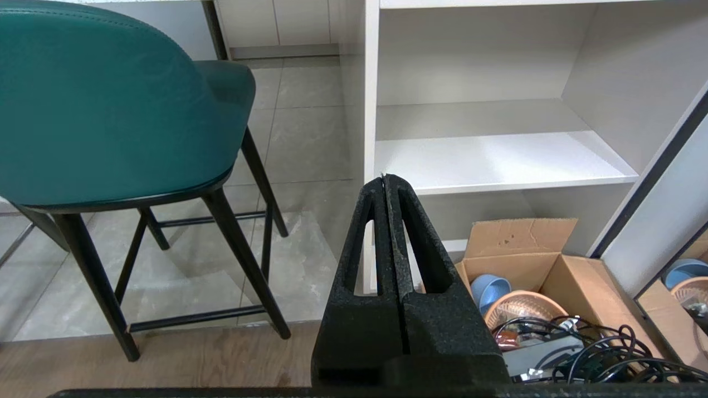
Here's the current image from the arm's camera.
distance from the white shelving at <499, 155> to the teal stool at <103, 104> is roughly 72.0 cm
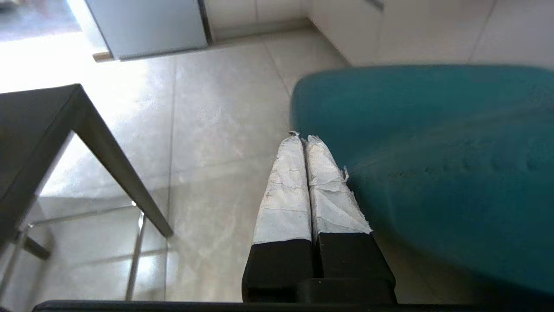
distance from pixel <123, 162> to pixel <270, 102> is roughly 92.4 cm
